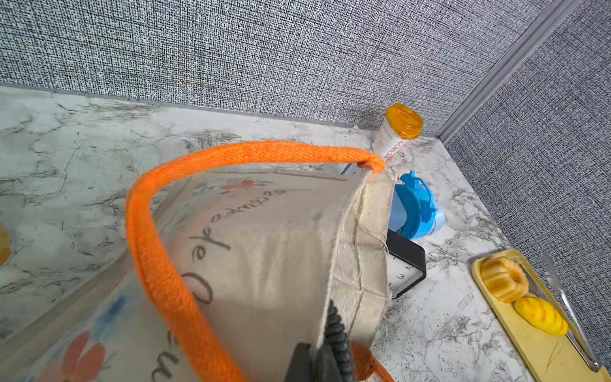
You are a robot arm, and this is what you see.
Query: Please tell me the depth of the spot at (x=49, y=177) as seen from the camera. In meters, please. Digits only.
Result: 0.358
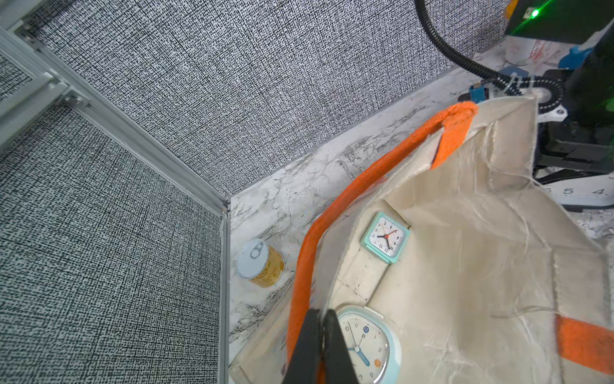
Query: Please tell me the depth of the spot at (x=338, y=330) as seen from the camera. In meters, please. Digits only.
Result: 0.078
